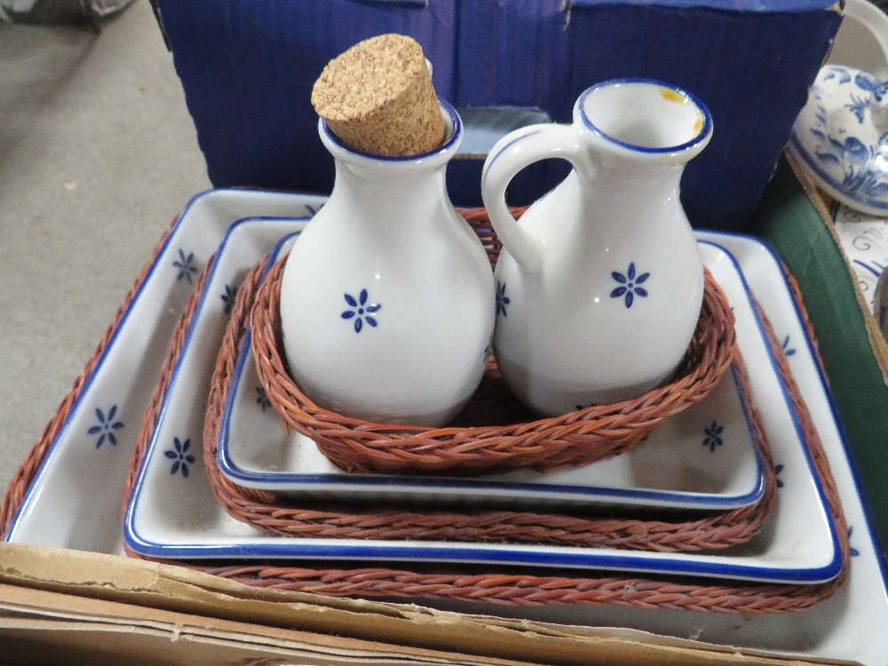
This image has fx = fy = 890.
<question>how long is the small ceramic tray at [215, 534] actually, not in the image</question>
<answer>31.2 centimeters</answer>
<question>Give me the longest visible dimension of the jug spout at [643, 123].</question>
<answer>5.5 centimeters</answer>
<question>How far apart are the white ceramic jug at [598, 249] and the jug handle at [510, 165] in real space, point to point?</question>
<answer>5.2 centimeters</answer>
